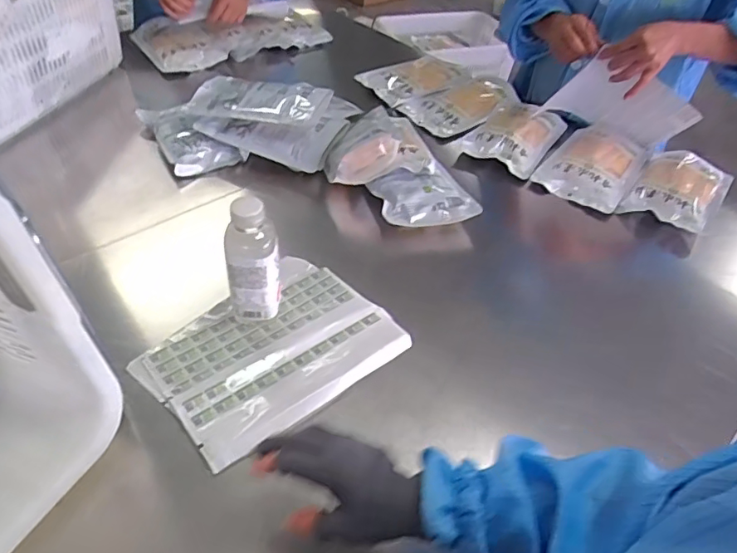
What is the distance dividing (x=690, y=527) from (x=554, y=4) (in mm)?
1112

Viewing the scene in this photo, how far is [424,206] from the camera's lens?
0.905m

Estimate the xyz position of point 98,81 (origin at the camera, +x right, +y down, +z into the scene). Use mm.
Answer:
(-627, -452, 1228)

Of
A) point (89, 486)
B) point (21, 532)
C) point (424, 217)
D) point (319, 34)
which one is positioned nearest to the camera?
point (21, 532)

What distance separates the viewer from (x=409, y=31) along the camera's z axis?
246.1 cm

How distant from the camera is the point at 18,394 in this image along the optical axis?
574mm

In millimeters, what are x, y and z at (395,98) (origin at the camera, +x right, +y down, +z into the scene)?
(63, -415, 1233)

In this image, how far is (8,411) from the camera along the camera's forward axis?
57.9 centimetres

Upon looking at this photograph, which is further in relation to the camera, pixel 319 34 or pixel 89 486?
pixel 319 34

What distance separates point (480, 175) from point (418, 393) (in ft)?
1.733

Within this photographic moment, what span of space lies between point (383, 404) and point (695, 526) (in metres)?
0.405

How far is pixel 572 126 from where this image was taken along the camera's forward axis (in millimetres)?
1181

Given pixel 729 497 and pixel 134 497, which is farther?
pixel 134 497

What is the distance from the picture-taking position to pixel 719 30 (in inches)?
36.58

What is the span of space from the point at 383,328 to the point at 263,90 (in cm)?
55.2

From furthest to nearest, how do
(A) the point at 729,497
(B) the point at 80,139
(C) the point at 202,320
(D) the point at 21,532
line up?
(B) the point at 80,139
(C) the point at 202,320
(D) the point at 21,532
(A) the point at 729,497

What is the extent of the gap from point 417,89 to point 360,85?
0.138 meters

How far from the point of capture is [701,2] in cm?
103.8

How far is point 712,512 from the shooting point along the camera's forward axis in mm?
269

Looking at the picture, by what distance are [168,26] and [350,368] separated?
1052 millimetres

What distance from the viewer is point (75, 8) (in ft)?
3.445

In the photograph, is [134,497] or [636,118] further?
[636,118]

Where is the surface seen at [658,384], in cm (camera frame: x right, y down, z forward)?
(39.3, 14.7, 71.6)
